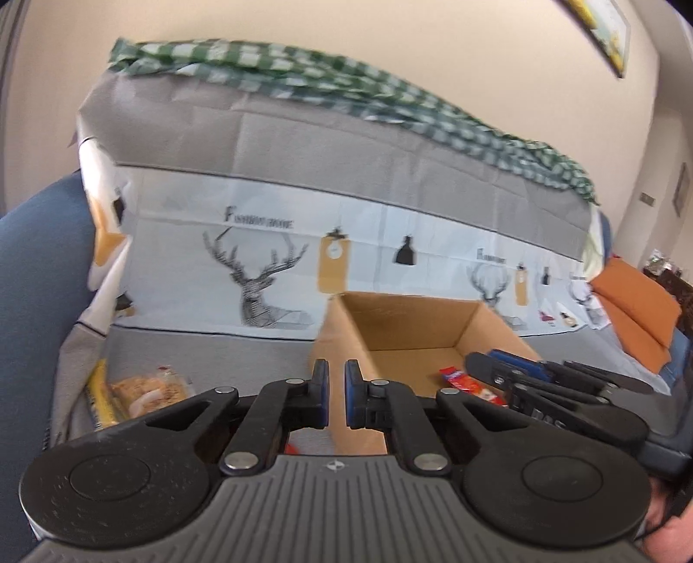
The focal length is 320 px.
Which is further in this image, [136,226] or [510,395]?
[136,226]

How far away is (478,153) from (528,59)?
544 millimetres

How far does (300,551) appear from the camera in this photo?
37 millimetres

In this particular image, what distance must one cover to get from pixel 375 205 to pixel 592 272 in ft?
3.70

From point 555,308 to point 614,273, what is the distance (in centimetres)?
52.3

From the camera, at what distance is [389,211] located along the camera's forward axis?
25.88 inches

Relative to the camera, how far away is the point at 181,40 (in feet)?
1.62

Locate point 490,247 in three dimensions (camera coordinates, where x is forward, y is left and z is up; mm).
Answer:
(796, -411, 115)

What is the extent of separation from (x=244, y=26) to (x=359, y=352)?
73.3 centimetres

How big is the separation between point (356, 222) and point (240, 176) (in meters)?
0.24

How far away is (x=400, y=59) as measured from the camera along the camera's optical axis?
67.3 cm

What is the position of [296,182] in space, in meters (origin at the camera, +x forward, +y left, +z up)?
(0.576, 0.078, 0.199)

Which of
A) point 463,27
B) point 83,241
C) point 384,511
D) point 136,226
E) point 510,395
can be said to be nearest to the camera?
point 384,511

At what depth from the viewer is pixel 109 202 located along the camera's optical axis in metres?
0.33

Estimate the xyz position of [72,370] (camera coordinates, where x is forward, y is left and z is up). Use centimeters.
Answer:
(24.9, 28.2, -8.6)

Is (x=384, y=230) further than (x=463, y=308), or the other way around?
(x=384, y=230)

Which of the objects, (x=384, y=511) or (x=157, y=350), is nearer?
(x=384, y=511)

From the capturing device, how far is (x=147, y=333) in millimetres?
404

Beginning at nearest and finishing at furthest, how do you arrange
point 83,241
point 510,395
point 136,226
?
1. point 510,395
2. point 83,241
3. point 136,226

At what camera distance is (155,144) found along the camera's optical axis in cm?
44.8

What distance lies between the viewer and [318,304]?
1.973 feet

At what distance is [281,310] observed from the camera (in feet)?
1.82

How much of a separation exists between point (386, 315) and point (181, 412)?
39.5cm
